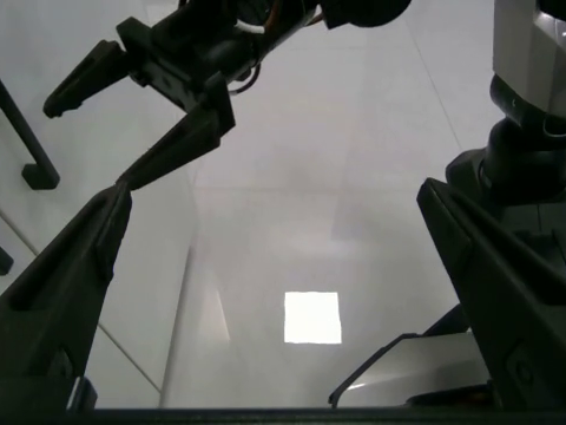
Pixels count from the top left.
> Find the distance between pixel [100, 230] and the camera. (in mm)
approx. 105 millimetres
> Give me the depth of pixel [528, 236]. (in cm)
approx. 44.2 centimetres
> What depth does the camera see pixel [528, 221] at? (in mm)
approx. 450 millimetres
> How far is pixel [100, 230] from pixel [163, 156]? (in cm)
approx. 15.1 centimetres
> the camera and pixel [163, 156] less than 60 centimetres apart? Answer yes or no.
yes
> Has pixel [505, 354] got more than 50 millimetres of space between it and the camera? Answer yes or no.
yes
